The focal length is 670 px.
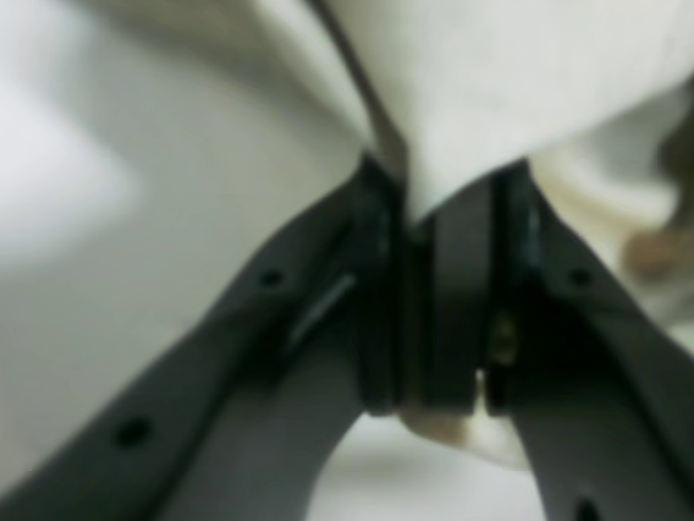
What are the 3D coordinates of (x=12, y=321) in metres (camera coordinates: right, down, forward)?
(-0.078, 0.014, 0.171)

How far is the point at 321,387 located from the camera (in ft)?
0.295

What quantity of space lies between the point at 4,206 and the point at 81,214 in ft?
0.060

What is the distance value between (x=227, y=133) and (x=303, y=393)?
100mm

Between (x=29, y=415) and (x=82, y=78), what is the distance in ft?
0.269

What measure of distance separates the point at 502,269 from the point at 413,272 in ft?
0.043

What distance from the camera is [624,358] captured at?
6.9 centimetres

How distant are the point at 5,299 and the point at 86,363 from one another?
0.98 inches

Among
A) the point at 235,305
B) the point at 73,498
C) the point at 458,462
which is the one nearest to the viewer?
the point at 73,498

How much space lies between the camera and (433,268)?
0.306ft

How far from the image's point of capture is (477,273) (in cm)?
9.2

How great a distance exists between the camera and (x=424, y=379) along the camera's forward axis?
0.332ft

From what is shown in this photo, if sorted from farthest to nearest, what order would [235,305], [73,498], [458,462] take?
[458,462], [235,305], [73,498]

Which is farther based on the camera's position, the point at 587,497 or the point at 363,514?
the point at 363,514

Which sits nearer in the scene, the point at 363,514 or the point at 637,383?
the point at 637,383

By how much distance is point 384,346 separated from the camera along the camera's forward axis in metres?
0.098

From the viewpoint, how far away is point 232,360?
74 mm

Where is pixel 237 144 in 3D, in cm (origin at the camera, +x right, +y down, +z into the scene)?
(-2.7, -2.9, 16.9)

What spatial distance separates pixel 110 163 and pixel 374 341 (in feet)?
0.340

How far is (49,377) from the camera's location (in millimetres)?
170

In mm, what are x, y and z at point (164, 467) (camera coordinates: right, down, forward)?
(-16, 18, 62)

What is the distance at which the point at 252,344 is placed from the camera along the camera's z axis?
0.251 feet

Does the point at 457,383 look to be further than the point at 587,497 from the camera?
Yes
